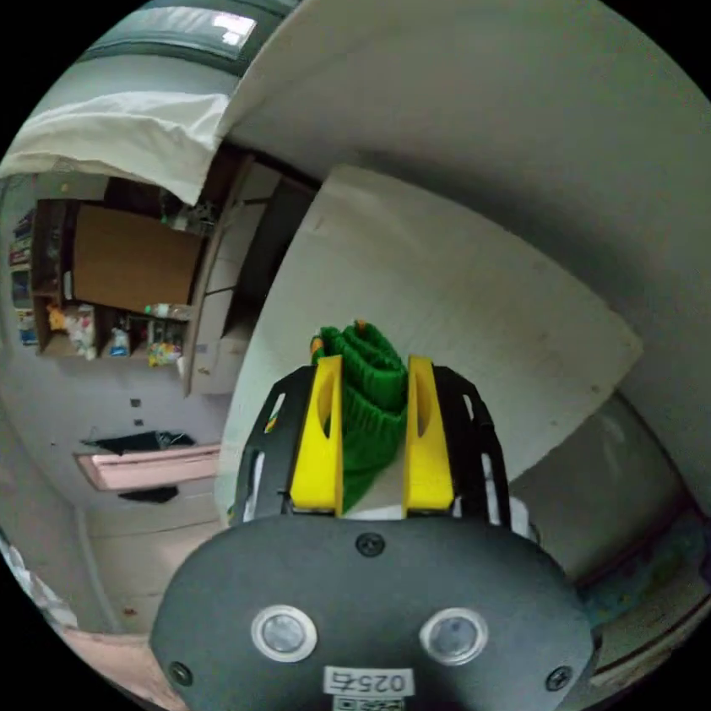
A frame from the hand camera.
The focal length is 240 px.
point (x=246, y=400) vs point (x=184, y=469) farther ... Point (x=184, y=469).
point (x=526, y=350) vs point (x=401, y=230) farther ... Point (x=401, y=230).
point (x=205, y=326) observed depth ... 1.048 m.
